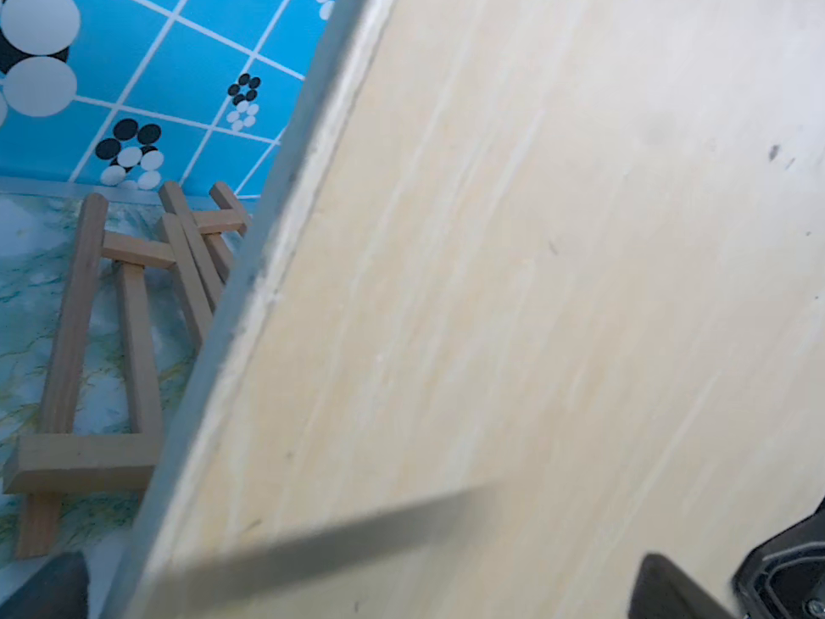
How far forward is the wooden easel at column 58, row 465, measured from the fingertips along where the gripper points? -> 17.7 centimetres
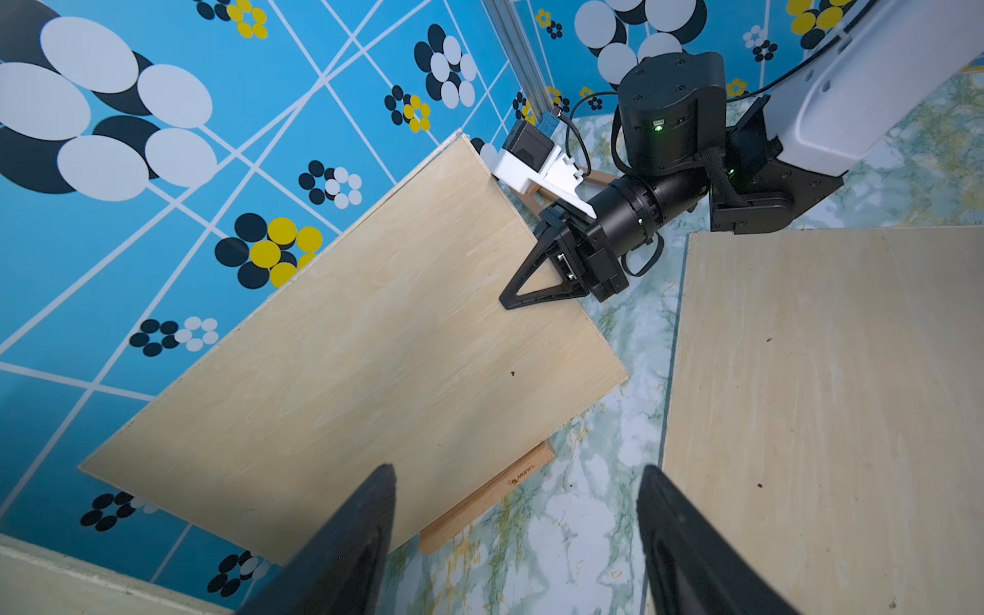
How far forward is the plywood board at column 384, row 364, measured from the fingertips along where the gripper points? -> 19.9 centimetres
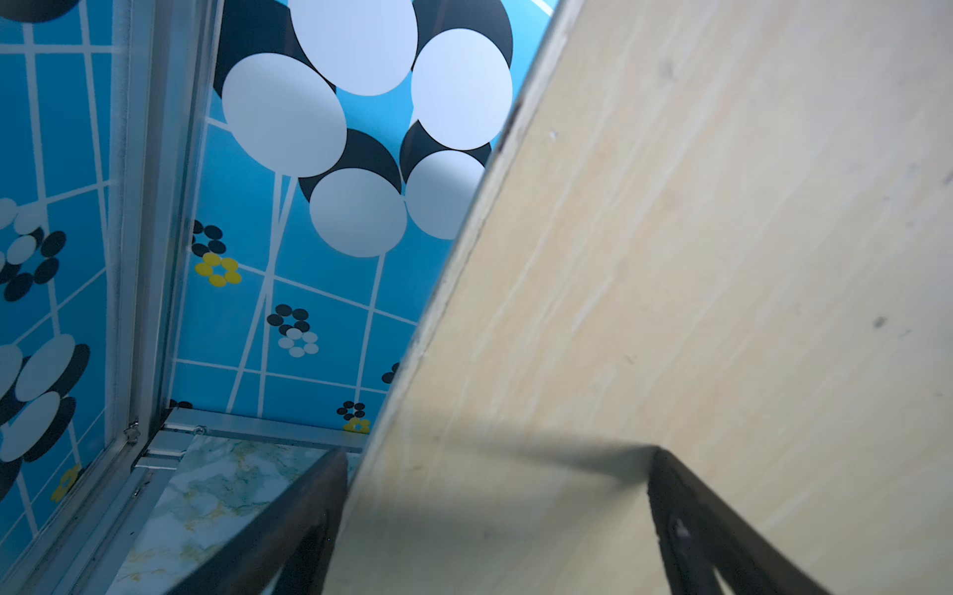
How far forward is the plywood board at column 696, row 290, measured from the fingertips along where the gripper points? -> 0.5 centimetres
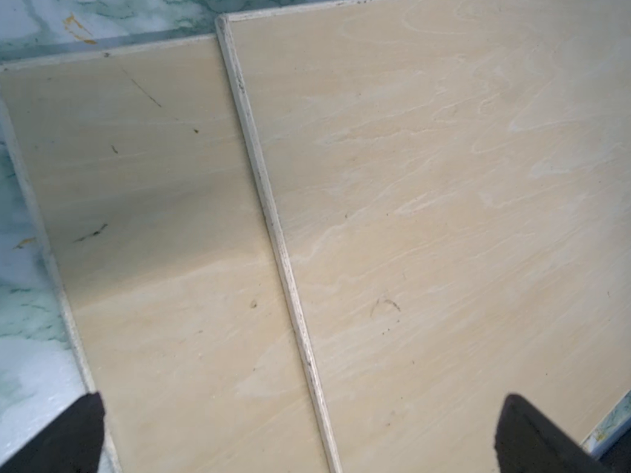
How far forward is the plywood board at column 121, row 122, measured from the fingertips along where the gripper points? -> 8.5 centimetres
